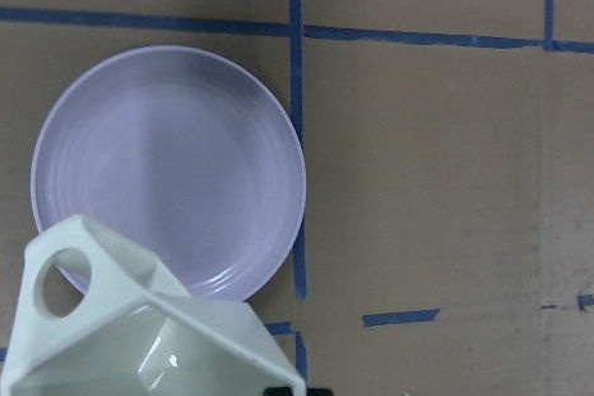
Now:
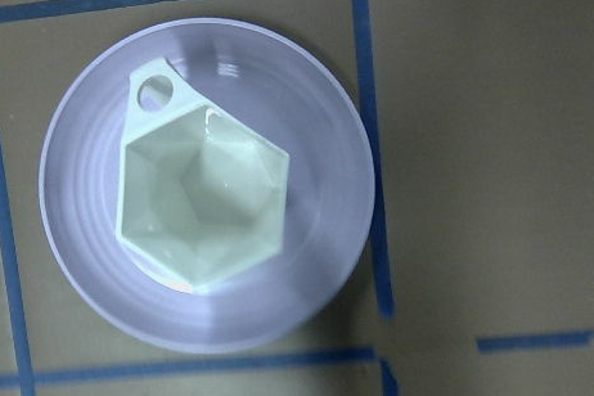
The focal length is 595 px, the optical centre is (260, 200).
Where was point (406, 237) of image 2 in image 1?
[318, 235]
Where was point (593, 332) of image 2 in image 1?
[437, 311]
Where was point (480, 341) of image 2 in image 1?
[364, 317]
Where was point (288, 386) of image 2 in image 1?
hidden
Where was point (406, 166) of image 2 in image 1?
[321, 181]
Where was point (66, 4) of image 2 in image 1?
[59, 16]
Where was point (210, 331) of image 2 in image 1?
hidden
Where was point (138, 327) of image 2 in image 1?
hidden
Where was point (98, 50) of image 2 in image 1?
[84, 59]
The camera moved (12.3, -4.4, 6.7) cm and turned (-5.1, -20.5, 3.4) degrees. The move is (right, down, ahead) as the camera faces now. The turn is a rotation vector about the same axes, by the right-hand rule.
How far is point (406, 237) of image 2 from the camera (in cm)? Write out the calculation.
Match in image 1: (318, 235)
Lens distortion: small
Corrected for the turn = (318, 235) rotated by (5.1, 20.5, -3.4) degrees = (552, 172)
Disparity in x = 552 - 406 = 146 px
Pixels from centre = 552 - 260 = 292 px
Depth = (focal length * move right - pixels from centre * move ahead) / disparity = (595 * 12.3 - 292 * 6.7) / 146 = (7318.5 - 1956.4) / 146 = 5362.1 / 146 = 36.7 cm
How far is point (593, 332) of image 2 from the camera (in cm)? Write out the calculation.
Match in image 1: (437, 311)
Lens distortion: small
Corrected for the turn = (437, 311) rotated by (5.1, 20.5, -3.4) degrees = (711, 253)
Disparity in x = 711 - 593 = 118 px
Pixels from centre = 711 - 260 = 451 px
Depth = (focal length * move right - pixels from centre * move ahead) / disparity = (595 * 12.3 - 451 * 6.7) / 118 = (7318.5 - 3021.7) / 118 = 4296.8 / 118 = 36.4 cm
